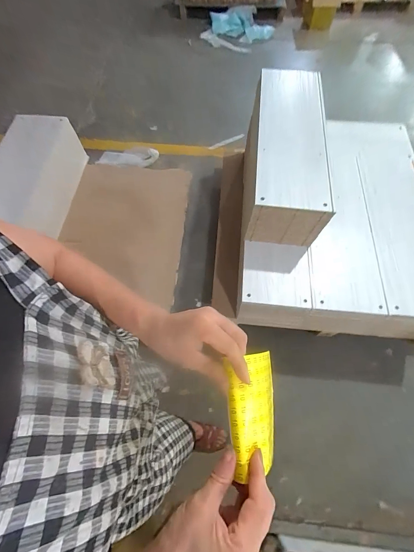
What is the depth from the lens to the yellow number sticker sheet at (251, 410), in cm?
28.4
